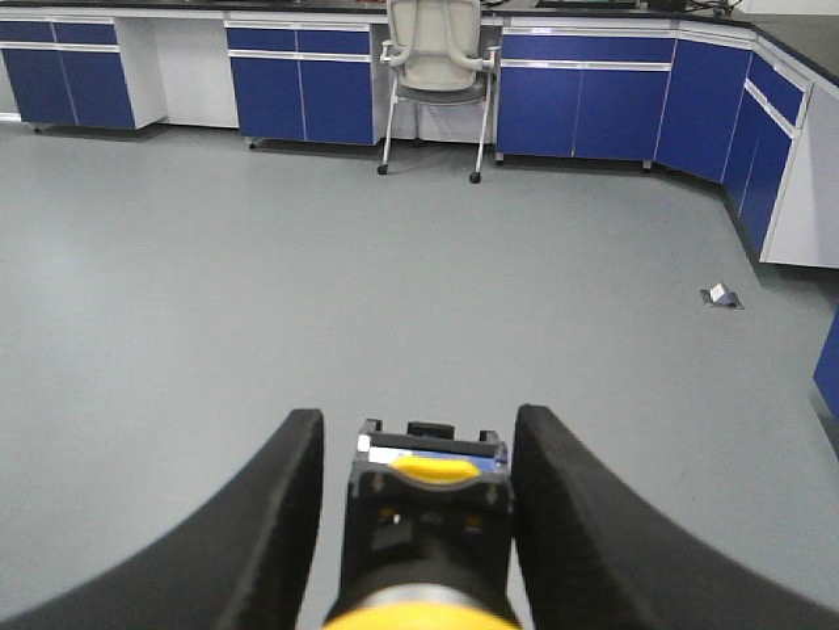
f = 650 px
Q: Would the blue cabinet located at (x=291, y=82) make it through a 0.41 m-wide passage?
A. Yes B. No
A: B
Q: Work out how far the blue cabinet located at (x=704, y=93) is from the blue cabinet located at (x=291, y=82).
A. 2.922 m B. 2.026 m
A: B
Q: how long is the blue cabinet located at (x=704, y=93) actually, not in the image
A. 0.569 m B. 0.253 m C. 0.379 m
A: A
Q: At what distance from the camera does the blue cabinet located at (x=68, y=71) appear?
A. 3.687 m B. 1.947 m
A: A
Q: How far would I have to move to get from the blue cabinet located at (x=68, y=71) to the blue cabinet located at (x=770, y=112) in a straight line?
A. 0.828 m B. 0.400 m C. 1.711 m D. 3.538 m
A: D
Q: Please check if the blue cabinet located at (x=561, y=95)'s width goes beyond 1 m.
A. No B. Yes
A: A
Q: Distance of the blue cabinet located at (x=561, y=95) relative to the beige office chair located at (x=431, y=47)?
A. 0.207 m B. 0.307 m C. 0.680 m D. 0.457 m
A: C
